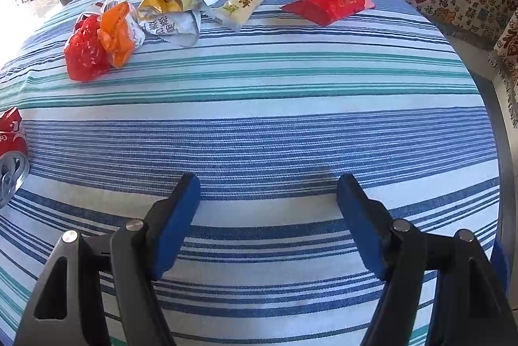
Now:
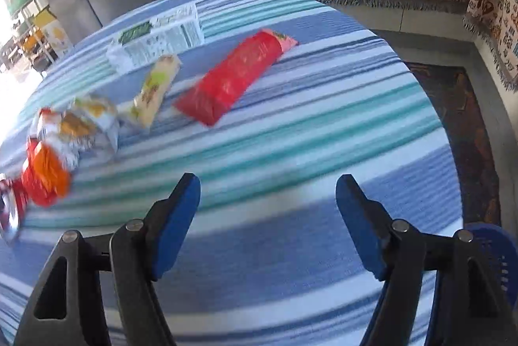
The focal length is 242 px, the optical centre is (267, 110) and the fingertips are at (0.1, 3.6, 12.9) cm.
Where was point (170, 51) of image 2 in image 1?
out of view
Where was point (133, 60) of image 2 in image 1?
out of view
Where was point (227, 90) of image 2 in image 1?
[333, 10]
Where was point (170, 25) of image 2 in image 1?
out of view
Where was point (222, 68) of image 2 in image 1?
out of view
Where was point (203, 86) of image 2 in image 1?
[311, 0]
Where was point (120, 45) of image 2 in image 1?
out of view
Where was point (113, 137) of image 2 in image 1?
[198, 26]
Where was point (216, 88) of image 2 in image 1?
[325, 4]
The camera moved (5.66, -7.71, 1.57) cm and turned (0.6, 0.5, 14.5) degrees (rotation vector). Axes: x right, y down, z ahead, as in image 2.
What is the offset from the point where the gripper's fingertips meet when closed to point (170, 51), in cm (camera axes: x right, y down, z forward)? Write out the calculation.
Match in image 1: out of view, so can't triangulate
Depth ≈ 25.1 cm
Right of the camera ≈ -11.0 cm
Down from the camera ≈ -6.7 cm
From the fingertips = (right, down, depth) - fingertips = (-11.0, -6.7, 25.1) - (0.1, 3.6, 12.9) = (-11.1, -10.3, 12.2) cm
Between the fingers? no
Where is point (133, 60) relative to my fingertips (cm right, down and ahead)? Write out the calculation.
Match in image 1: out of view, so can't triangulate
Depth ≈ 24.4 cm
Right of the camera ≈ -15.5 cm
Down from the camera ≈ -5.7 cm
From the fingertips = (right, down, depth) - fingertips = (-15.5, -5.7, 24.4) - (0.1, 3.6, 12.9) = (-15.6, -9.3, 11.5) cm
Between the fingers? no
